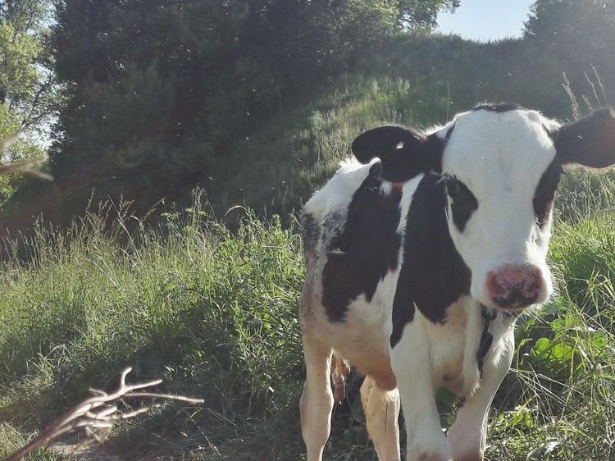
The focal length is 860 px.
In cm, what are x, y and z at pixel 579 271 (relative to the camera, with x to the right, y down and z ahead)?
(185, 28, 568)

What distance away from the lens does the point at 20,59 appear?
3860 centimetres

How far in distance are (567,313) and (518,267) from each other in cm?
223

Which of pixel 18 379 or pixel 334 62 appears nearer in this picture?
pixel 18 379

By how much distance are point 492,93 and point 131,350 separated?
15470 millimetres

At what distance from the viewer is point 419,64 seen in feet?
81.7

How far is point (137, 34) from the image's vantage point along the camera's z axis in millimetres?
25578

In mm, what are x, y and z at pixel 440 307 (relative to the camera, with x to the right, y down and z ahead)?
(548, 315, 3475)

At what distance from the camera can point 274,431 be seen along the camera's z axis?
579cm

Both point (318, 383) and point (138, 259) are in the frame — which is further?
point (138, 259)

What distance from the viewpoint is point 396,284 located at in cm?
382

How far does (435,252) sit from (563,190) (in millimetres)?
5888

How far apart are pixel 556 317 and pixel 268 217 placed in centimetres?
794

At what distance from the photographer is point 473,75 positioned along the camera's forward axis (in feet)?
77.0

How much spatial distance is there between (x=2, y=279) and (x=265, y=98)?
42.8 feet

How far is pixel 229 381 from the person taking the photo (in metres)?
6.73

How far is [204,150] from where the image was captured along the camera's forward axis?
861 inches

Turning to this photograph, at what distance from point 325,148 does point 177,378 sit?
1057 centimetres

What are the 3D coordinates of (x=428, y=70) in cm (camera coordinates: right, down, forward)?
(346, -456, 2434)

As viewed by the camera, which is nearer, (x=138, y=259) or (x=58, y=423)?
(x=58, y=423)

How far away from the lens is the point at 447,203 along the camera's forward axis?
357 cm

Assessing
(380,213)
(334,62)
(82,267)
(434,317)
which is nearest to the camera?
(434,317)

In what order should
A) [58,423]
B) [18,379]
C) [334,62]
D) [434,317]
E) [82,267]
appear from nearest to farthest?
[58,423]
[434,317]
[18,379]
[82,267]
[334,62]
